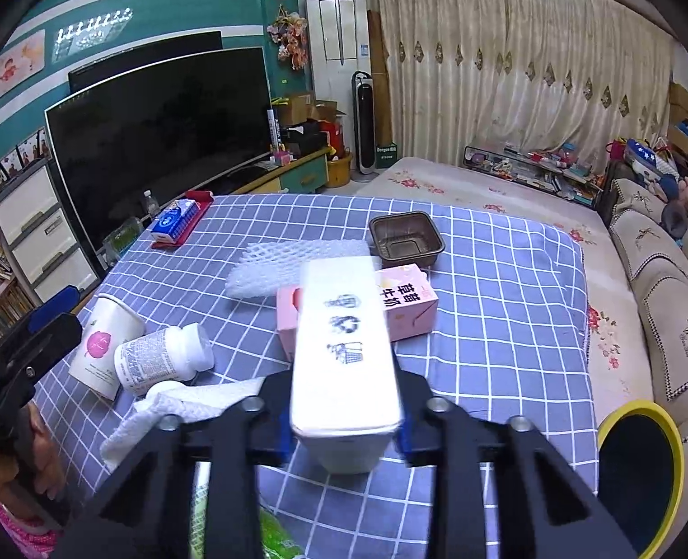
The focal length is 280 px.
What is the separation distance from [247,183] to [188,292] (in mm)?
1398

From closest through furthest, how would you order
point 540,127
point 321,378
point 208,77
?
1. point 321,378
2. point 208,77
3. point 540,127

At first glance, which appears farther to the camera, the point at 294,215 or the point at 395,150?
the point at 395,150

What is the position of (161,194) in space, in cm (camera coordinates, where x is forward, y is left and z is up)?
(129.1, 104.1, 49.0)

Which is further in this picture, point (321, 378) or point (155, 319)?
point (155, 319)

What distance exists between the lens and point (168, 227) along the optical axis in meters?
0.35

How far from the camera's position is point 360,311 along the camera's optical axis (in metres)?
0.10

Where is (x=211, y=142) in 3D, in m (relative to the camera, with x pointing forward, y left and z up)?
(1.438, 0.825, 0.854)

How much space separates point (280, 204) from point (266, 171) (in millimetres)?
1431

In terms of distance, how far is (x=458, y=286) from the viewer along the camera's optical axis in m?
0.26

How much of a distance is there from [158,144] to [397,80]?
217.7 centimetres

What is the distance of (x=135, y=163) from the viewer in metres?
1.07

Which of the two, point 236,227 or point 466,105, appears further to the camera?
point 466,105

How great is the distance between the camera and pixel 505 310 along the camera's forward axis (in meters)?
0.23

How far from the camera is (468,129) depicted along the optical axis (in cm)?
215.1

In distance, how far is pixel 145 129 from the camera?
104.0cm

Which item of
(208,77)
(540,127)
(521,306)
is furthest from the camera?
(540,127)

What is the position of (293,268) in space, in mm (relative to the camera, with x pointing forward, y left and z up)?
(267, 49, 11)

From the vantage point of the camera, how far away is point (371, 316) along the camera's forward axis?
95mm

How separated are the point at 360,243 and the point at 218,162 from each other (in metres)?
1.66

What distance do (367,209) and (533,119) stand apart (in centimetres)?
258.5

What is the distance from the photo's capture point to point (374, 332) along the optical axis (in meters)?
0.09

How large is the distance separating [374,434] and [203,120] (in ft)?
5.98
